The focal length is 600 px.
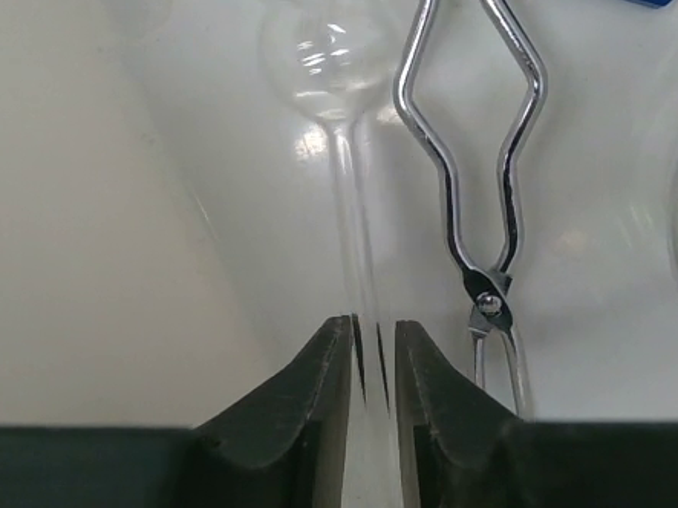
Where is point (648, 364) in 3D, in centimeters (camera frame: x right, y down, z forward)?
(8.7, 3.1, 16.2)

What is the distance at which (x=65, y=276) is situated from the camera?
19.4 centimetres

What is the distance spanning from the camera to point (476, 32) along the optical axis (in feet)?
0.48

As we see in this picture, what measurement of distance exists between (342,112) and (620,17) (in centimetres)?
7.2

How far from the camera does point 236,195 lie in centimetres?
17.5

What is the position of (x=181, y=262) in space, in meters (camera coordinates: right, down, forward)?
(-0.047, 0.003, 0.185)

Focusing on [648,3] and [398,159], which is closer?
[648,3]

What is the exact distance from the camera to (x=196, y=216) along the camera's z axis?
0.588ft

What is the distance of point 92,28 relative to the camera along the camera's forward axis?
170 millimetres

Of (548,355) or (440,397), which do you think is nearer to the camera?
(440,397)

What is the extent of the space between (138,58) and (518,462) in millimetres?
165

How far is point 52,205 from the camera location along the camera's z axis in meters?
0.19

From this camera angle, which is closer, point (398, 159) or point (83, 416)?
point (398, 159)

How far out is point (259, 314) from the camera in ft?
0.60

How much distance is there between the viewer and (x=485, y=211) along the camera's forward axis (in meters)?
0.16

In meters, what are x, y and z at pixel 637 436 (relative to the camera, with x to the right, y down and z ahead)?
(0.017, 0.010, 0.033)

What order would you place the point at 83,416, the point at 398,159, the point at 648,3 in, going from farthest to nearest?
the point at 83,416 > the point at 398,159 > the point at 648,3

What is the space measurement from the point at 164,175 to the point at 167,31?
0.04 meters

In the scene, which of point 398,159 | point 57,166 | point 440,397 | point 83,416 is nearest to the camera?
point 440,397

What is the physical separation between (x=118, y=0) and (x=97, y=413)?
13.1 centimetres

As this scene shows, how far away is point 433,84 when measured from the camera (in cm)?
15.3

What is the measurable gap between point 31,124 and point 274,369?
102 millimetres

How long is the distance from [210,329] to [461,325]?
0.253 feet
